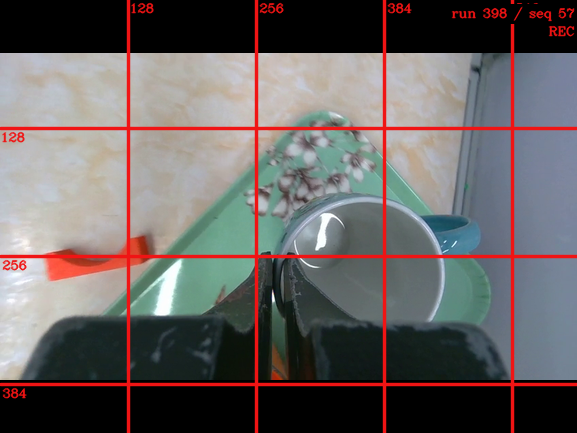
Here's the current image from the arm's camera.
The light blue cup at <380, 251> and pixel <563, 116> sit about 28 centimetres from each other.
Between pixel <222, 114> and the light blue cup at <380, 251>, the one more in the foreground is the light blue cup at <380, 251>.
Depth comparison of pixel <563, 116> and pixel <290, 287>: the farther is pixel <563, 116>.
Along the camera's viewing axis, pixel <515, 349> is 31 centimetres out.
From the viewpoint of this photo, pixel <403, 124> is 34 centimetres away.
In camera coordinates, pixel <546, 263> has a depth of 29 centimetres.
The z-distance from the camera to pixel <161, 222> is 29 centimetres.
